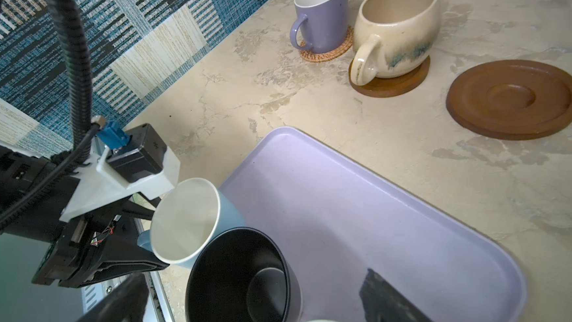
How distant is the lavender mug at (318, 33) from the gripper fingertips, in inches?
approx 16.2in
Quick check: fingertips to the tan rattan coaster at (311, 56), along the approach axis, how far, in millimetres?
About 412mm along the axis.
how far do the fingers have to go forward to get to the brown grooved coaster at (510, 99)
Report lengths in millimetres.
195mm from the fingertips.
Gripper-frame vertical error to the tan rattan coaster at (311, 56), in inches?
It's 2.5in up in the gripper's frame.
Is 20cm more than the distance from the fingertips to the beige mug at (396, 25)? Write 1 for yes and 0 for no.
0
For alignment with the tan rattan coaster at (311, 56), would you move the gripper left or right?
Hmm, right.
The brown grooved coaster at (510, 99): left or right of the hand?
Confirmed: right.
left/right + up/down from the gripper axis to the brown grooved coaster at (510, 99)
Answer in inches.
You'd move 11.9in to the right and 1.2in up.
